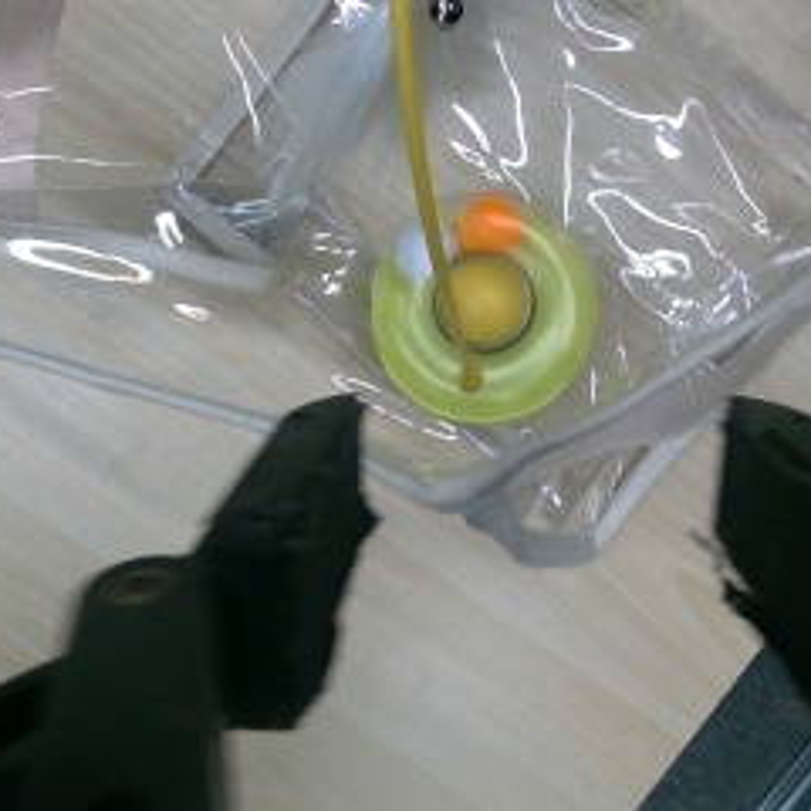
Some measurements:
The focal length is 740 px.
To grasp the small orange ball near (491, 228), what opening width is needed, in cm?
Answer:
approximately 2.4 cm
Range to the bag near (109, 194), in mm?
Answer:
approximately 305 mm
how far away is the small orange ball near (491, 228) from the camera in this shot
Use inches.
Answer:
approximately 10.9 in
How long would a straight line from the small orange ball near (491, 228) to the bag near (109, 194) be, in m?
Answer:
approximately 0.163 m
